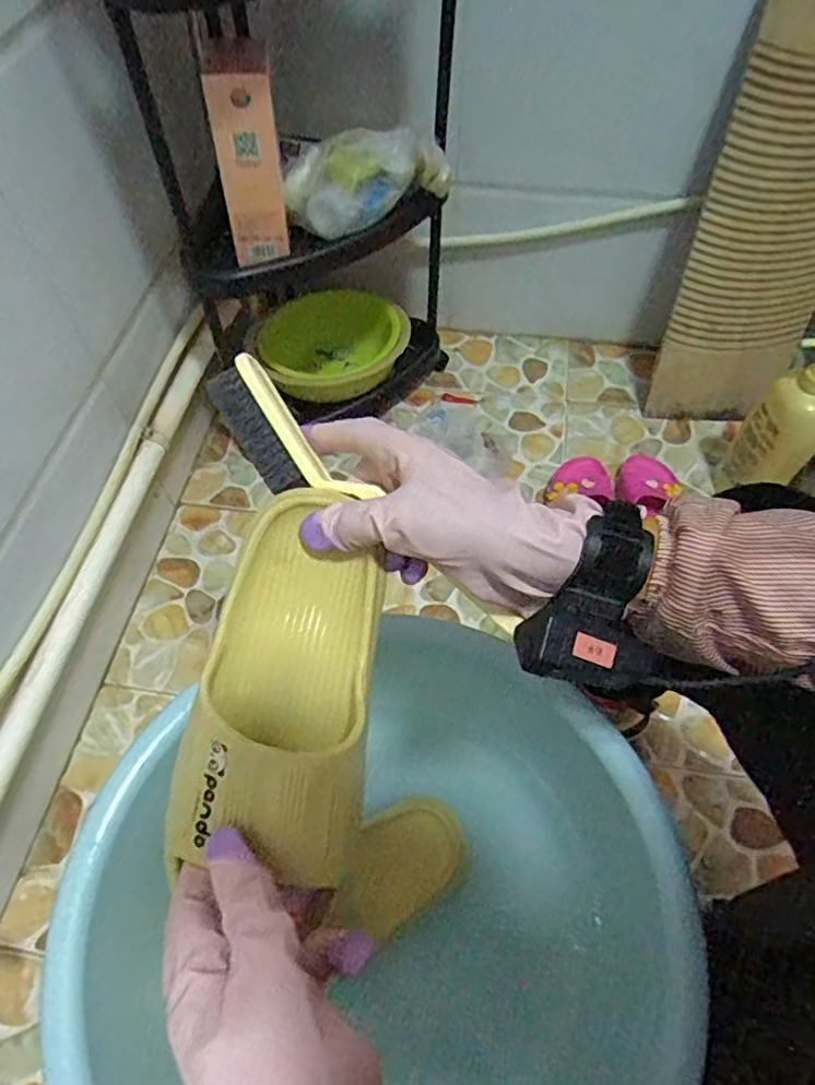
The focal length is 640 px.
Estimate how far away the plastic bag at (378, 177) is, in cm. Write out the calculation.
Opposite edges: (286, 210), (444, 153)
True size across the line of sight ≈ 20.4 cm
Size in pixels = √((444 − 286)² + (210 − 153)²) = 168 px
Distance = focal length × true size ÷ size in pixels = 640 × 20.4 ÷ 168 = 77.7 cm
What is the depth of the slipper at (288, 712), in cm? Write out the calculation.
Opposite edges: (331, 490), (283, 883)
True size across the line of sight ≈ 21.1 cm
Size in pixels = √((331 − 283)² + (883 − 490)²) = 396 px
Distance = focal length × true size ÷ size in pixels = 640 × 21.1 ÷ 396 = 34.1 cm
